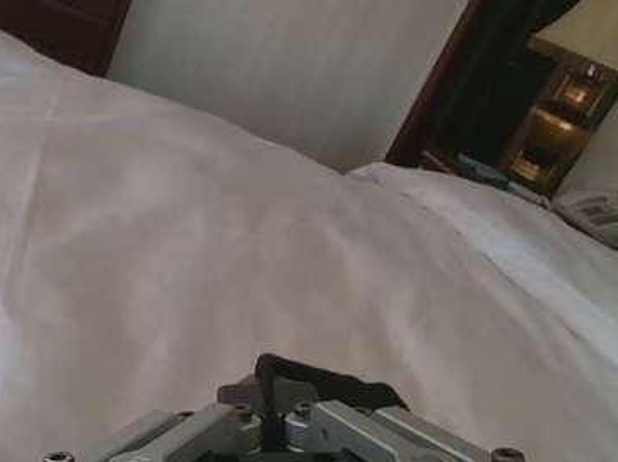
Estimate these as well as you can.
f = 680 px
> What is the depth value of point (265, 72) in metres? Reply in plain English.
3.25 metres from the camera.
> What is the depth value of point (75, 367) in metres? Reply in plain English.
0.42 metres from the camera.
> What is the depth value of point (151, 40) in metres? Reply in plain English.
3.01 metres from the camera.
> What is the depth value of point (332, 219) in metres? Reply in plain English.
0.98 metres from the camera.
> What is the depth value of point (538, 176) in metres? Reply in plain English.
2.35 metres from the camera.
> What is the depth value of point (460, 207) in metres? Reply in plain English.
1.35 metres from the camera.
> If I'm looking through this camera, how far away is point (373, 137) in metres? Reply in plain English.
Close to 3.59 metres.
